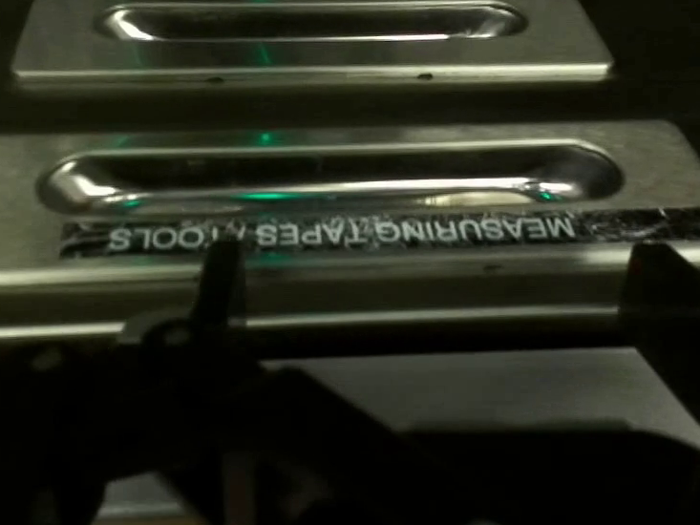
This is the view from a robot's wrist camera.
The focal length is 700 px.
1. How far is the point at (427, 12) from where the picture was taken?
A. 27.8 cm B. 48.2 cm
A
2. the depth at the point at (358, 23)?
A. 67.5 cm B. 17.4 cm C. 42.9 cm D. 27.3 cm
D
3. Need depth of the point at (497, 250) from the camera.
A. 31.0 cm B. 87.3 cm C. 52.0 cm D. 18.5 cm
D
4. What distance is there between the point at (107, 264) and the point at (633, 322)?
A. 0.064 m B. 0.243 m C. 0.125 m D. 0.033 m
C
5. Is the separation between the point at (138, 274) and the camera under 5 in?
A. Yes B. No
B
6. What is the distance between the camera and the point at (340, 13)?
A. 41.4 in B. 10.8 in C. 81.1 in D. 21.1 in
B
